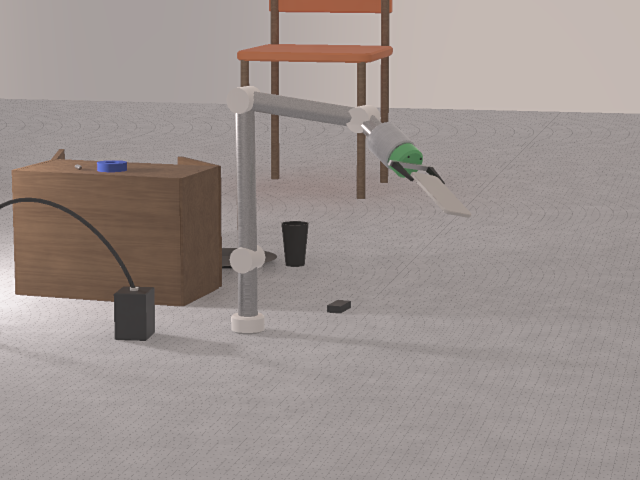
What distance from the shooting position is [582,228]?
4.996 m

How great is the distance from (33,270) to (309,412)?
3.905ft

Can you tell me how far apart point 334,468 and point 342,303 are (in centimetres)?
117.2

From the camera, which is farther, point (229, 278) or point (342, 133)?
point (342, 133)

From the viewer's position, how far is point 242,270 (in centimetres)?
364.1

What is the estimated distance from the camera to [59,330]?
3.695 meters

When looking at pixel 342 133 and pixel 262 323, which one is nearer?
pixel 262 323

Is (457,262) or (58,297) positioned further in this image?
(457,262)

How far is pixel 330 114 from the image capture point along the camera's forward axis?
359.4 cm

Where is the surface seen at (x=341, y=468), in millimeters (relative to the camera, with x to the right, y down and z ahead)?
(34, 357, 2738)

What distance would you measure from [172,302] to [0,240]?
3.336ft

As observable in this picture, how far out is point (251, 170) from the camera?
3618 mm

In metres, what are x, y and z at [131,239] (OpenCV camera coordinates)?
(-0.424, -0.001, 3.945)

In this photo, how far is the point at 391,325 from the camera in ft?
12.291

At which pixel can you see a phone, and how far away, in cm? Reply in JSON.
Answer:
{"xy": [441, 195], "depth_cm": 341.3}

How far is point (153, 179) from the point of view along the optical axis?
12.809 feet

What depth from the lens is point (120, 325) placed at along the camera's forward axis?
11.812ft

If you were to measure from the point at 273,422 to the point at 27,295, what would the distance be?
1.225 m
